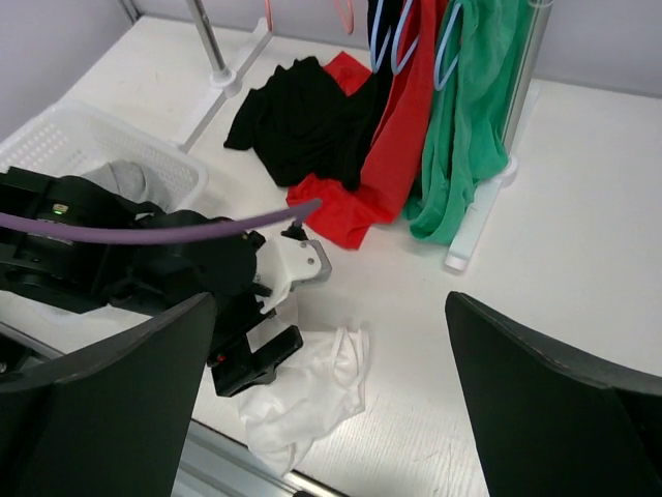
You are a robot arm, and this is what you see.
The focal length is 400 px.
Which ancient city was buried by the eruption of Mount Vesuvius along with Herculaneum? Pompeii was buried along with Herculaneum in AD 79.
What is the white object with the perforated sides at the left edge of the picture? A plastic basket
What's the distance to pixel 37,380 from the camera position in centimeters? Pixel 37,380 is at a depth of 7.1 centimetres.
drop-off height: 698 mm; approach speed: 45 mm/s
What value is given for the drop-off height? The drop-off height is 698 mm.
For this image, determine the depth of pixel 517,245. Answer in centimeters. In camera coordinates, pixel 517,245 has a depth of 54.7 centimetres.
which of pixel 417,410 and the grey cloth at 136,180 does the camera see from farther away Comparing pixel 417,410 with the grey cloth at 136,180, the object at greater depth is the grey cloth at 136,180.
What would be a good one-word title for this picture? Laundry
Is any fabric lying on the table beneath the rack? Yes, there is.
